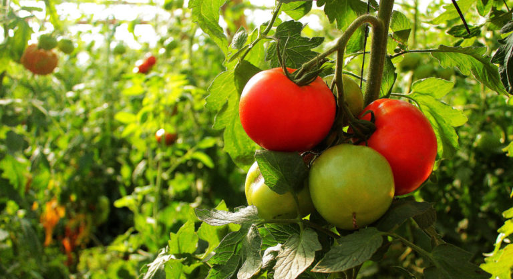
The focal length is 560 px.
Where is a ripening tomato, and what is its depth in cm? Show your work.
Pixel: (286, 111)
Edges: (239, 103), (333, 120)
Span in the image = sqrt((333 - 239)**2 + (120 - 103)**2) = 96 px
Physical span ~ 7.2 cm
Depth = focal length * physical span / span in the image = 560 * 7.2 / 96 = 42.0 cm
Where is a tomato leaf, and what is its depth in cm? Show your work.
Pixel: (230, 111)
Edges: (228, 71), (239, 166)
Span in the image = sqrt((239 - 228)**2 + (166 - 71)**2) = 96 px
Physical span ~ 9.0 cm
Depth = focal length * physical span / span in the image = 560 * 9.0 / 96 = 52.5 cm
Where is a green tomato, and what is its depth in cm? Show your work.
Pixel: (351, 185)
Edges: (315, 159), (385, 211)
Span in the image = sqrt((385 - 315)**2 + (211 - 159)**2) = 87 px
Physical span ~ 6.2 cm
Depth = focal length * physical span / span in the image = 560 * 6.2 / 87 = 39.9 cm
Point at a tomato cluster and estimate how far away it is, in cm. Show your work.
Pixel: (343, 164)
Edges: (240, 120), (427, 177)
Span in the image = sqrt((427 - 240)**2 + (177 - 120)**2) = 195 px
Physical span ~ 14.8 cm
Depth = focal length * physical span / span in the image = 560 * 14.8 / 195 = 42.5 cm
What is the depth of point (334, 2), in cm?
50.3
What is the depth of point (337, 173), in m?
0.40
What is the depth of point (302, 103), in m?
0.42
